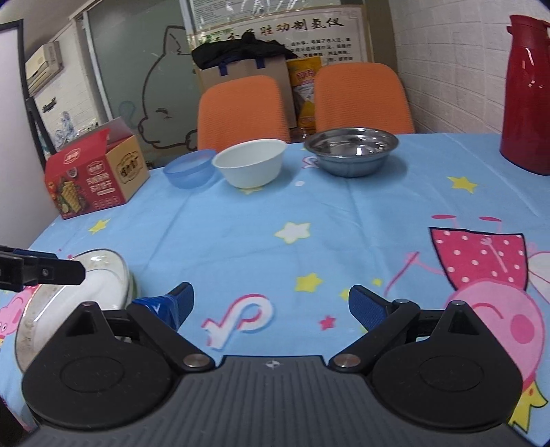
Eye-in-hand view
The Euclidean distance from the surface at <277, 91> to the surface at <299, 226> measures 73.1 cm.
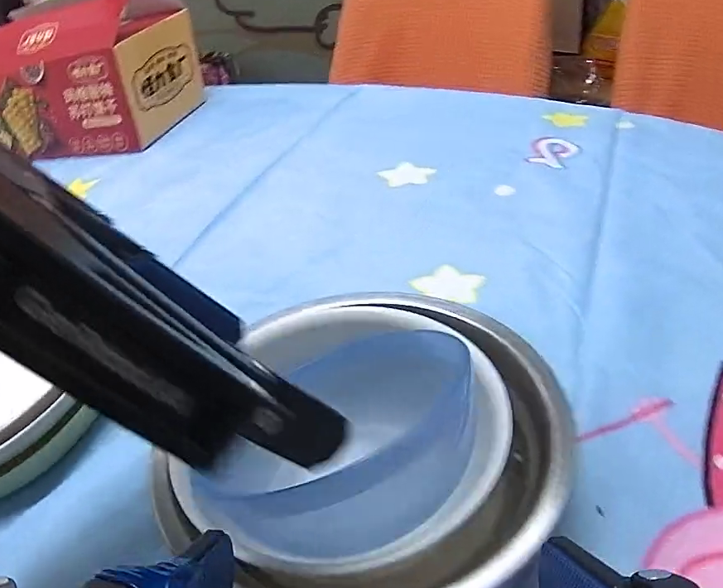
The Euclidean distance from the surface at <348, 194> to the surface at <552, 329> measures 18.6 cm.
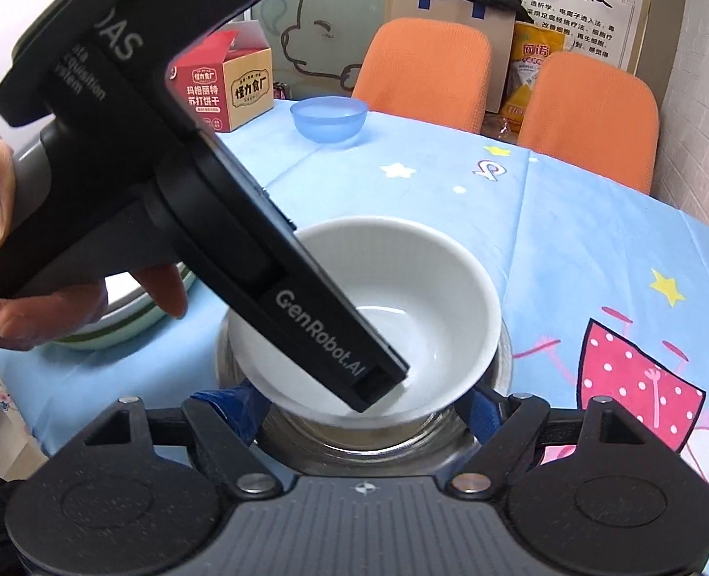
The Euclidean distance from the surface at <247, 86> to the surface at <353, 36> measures 115.2 cm.
